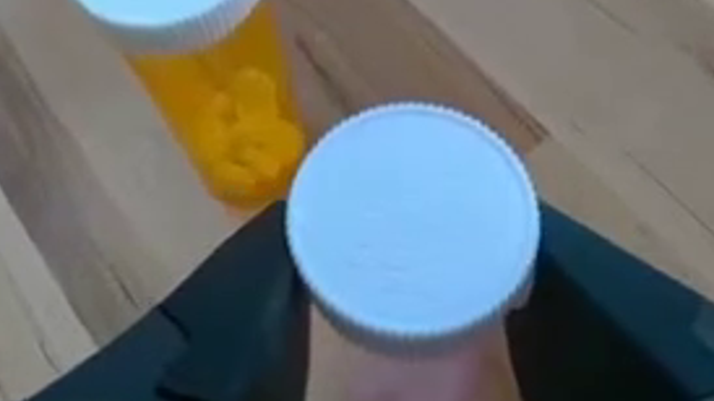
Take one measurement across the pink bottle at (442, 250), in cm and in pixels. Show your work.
Actual size ~ 2.4 cm
Endpoints: (317, 306), (538, 208)
Size in the image = sqrt((538 - 317)**2 + (306 - 208)**2) = 242 px
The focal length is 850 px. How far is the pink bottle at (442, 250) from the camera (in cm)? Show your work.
Distance from the camera = focal length * actual size / size in the image = 850 * 2.4 / 242 = 8.4 cm
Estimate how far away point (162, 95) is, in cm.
12.3
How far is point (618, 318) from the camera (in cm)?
7.2
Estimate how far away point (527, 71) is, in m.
0.165
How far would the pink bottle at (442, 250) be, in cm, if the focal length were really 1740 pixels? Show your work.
Distance from the camera = focal length * actual size / size in the image = 1740 * 2.4 / 242 = 17.3 cm
